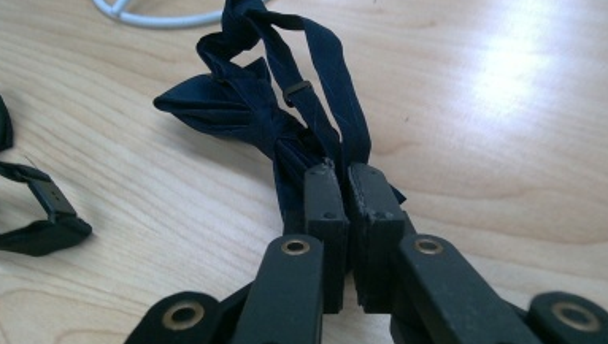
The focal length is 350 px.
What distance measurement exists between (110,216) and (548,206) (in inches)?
6.79

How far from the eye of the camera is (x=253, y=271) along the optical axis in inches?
4.84

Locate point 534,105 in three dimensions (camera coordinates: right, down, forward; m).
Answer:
(0.111, -0.032, 0.162)

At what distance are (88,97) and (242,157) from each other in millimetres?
94

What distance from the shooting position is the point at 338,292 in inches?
3.17

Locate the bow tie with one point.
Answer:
(256, 105)

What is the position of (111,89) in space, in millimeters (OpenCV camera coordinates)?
(-99, -43, 181)

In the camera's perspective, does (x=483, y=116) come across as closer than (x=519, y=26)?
Yes

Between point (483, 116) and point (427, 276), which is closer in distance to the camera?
point (427, 276)

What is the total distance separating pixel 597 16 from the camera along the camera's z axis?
20.1cm

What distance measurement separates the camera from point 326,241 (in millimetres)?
78

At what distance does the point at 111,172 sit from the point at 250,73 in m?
0.07

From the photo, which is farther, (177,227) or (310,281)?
(177,227)

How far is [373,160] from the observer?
5.84 inches

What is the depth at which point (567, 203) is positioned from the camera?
0.13 metres

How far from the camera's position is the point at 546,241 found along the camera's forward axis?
123mm

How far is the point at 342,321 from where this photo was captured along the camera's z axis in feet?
0.37

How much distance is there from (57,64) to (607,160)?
0.28 metres
